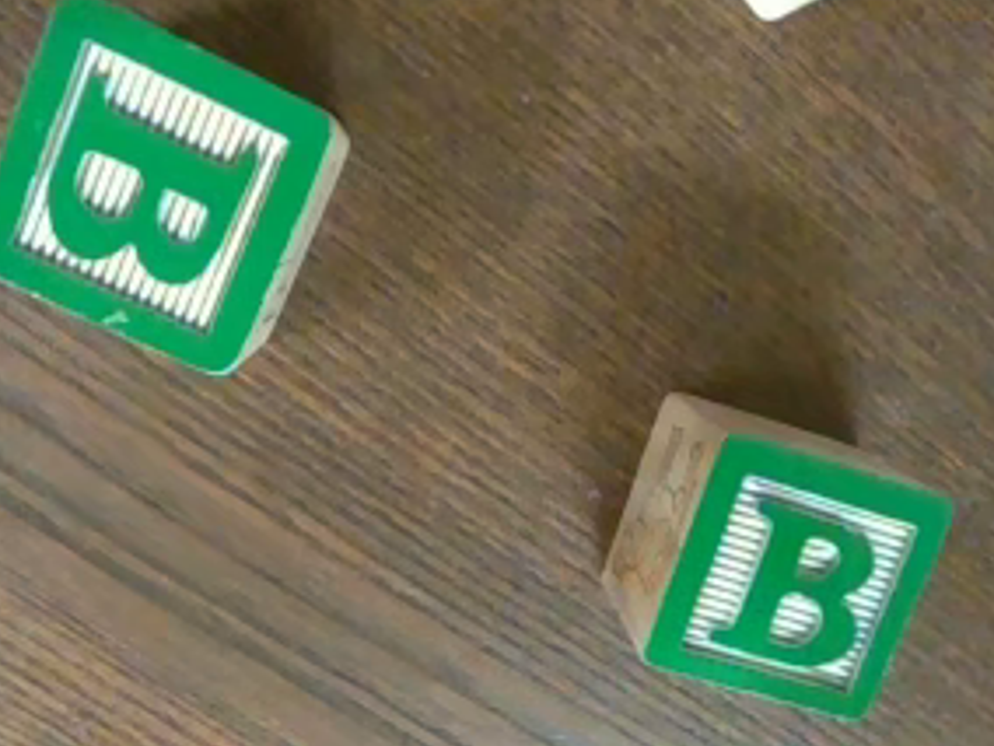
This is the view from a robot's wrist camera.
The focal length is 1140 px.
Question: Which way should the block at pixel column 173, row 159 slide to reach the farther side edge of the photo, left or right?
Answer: right

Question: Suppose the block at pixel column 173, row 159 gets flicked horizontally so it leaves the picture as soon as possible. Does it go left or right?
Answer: left

